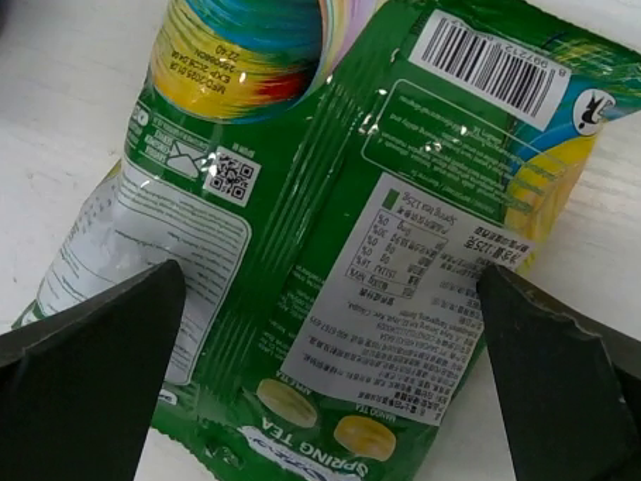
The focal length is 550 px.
Operator: What's the spatial distance between the spot at pixel column 179, row 141 and the spot at pixel column 261, row 265 in mm? Tell me briefly.
Robot: The distance is about 37 mm.
Operator: What distance is the spot at pixel column 316, row 67 from the camera at in mm? Tell me briefly.
Robot: Maybe 127 mm.
Operator: Let me know the depth of the spot at pixel column 89, row 157. Answer in mm. Tell me briefly.
Robot: Roughly 187 mm from the viewpoint.
Operator: Looking at this photo, what's the depth of the spot at pixel column 583, row 322 in mm? Tell me briefly.
Robot: Looks like 101 mm.
Operator: the depth at the spot at pixel column 179, row 141 in mm? Tell me briefly.
Robot: Depth: 138 mm.
